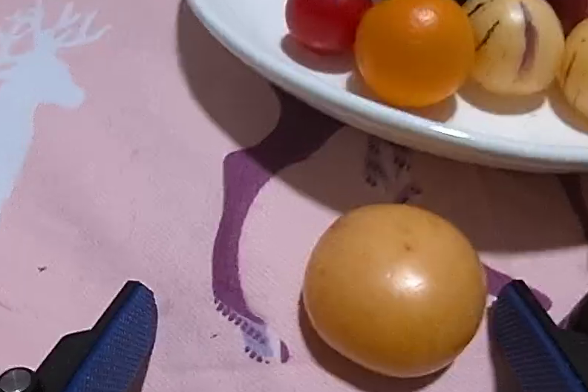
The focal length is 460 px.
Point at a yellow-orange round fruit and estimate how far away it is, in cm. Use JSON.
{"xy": [396, 280], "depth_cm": 9.3}
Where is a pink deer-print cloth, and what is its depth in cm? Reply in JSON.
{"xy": [70, 142], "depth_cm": 14.9}
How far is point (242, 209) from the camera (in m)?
0.134
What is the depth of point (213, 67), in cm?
17.1
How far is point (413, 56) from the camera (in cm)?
12.5
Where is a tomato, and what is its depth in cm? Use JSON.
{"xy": [325, 9], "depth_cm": 14.4}
